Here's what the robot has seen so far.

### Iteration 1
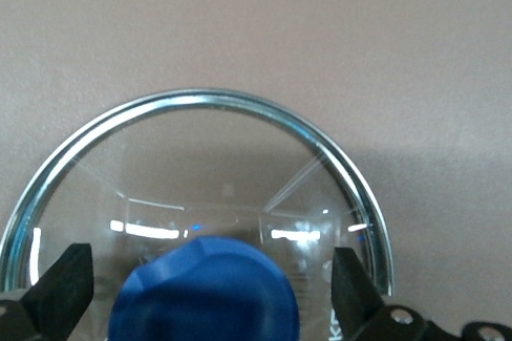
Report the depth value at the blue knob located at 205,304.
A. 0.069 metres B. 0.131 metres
B. 0.131 metres

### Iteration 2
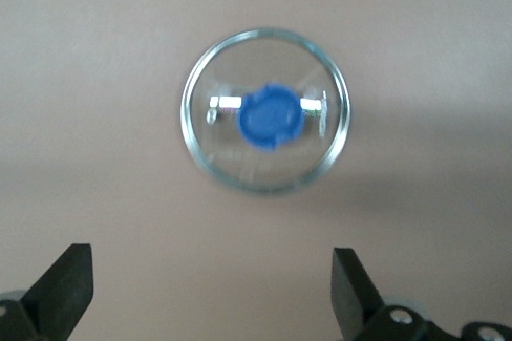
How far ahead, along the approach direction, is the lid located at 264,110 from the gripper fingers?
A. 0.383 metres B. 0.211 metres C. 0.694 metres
B. 0.211 metres
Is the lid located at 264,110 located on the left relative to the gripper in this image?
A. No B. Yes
A. No
